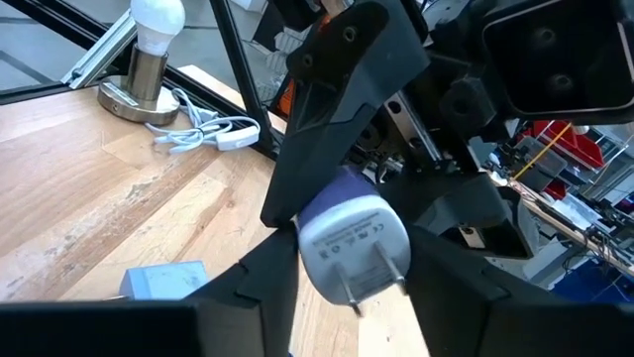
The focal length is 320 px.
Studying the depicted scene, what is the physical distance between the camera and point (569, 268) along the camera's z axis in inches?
99.74

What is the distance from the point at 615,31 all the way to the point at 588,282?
11.112ft

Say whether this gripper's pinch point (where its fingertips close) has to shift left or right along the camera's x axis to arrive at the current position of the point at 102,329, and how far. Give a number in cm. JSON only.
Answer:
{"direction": "left", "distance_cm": 3.5}

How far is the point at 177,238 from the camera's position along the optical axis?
297 mm

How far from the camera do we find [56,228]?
24.4 cm

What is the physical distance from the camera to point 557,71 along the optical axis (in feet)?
0.385

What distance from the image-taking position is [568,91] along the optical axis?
0.119m

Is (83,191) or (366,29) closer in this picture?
(366,29)

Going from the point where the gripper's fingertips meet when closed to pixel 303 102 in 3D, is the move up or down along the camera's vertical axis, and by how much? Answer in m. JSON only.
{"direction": "up", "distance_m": 0.049}

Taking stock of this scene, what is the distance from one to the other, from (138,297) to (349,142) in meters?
0.187

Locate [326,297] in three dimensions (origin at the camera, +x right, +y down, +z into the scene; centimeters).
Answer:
(0.2, 3.3, 9.2)

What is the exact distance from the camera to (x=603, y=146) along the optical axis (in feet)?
15.132

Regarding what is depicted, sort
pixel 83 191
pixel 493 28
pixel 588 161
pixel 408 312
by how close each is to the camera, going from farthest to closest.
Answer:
pixel 588 161, pixel 408 312, pixel 83 191, pixel 493 28

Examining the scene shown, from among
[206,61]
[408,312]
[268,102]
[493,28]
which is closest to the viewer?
[493,28]

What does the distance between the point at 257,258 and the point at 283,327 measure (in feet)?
0.062

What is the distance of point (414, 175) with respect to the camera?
0.501 ft

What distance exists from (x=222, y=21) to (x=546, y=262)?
10.998ft

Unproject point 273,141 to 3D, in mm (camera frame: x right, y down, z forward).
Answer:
(-70, -61, 500)

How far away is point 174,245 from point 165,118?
8.08 inches

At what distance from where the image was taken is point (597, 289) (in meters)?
2.506

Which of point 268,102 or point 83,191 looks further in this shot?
point 268,102

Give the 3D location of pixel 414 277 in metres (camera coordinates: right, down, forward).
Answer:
(0.027, 0.028, 0.091)

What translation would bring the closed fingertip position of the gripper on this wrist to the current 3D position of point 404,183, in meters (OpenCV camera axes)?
(0.030, -0.017, 0.040)

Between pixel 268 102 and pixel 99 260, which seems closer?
pixel 99 260

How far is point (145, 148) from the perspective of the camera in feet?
1.227

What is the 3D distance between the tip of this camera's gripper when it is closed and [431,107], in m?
0.073
